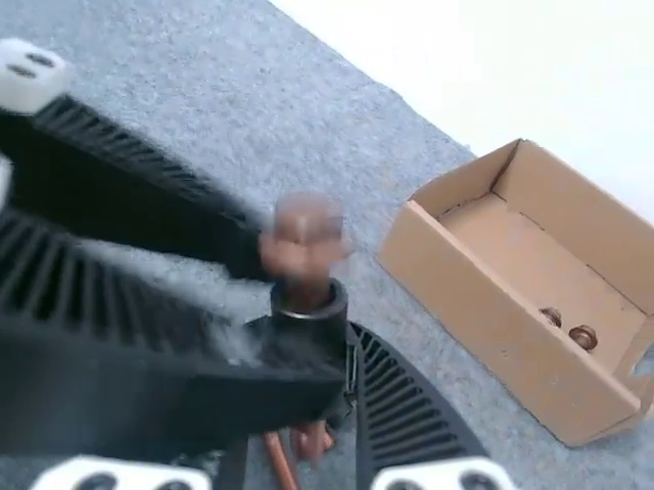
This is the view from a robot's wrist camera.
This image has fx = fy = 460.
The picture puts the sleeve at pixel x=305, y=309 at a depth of four inches.
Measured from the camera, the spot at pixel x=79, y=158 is four inches away.
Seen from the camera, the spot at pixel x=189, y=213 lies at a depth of four inches.
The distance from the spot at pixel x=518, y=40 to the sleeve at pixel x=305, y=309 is seventeen inches.
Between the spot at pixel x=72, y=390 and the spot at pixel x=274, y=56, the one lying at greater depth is the spot at pixel x=274, y=56.
